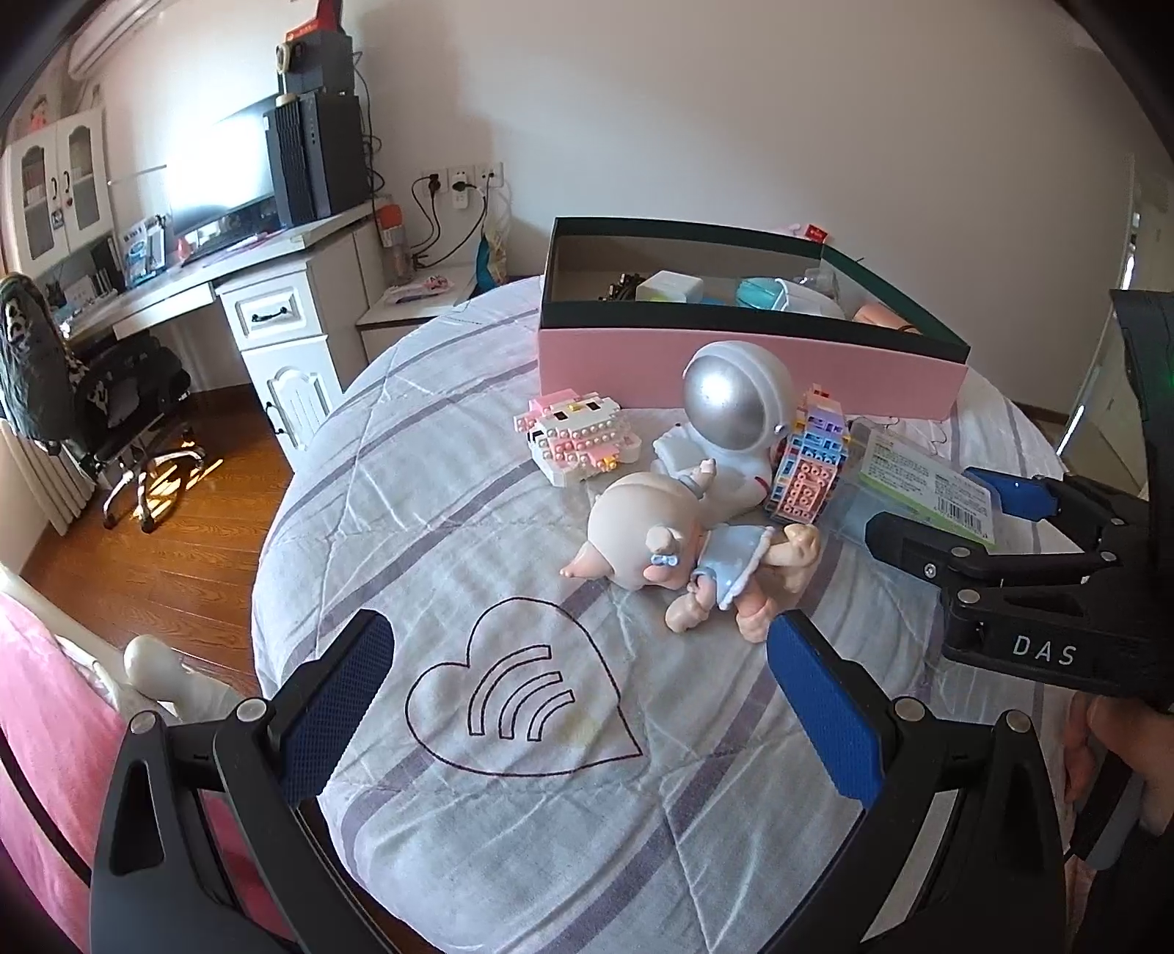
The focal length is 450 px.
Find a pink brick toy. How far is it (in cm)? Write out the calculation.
Position in the image: (581, 438)
Edge pixels: (533, 460), (621, 410)
Apparent size = √((621 - 533)² + (460 - 410)²) = 101 px
Real size ≈ 4.2 cm
Distance = focal length · real size / apparent size = 450 · 4.2 / 101 = 18.7 cm
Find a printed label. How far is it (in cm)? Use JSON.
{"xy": [922, 483], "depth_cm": 14.6}
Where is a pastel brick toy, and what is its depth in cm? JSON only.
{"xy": [811, 464], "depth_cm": 14.7}
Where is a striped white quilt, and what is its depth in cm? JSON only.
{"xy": [456, 529], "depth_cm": 17.0}
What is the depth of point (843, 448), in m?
0.146
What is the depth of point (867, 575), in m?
0.150
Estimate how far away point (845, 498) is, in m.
0.151
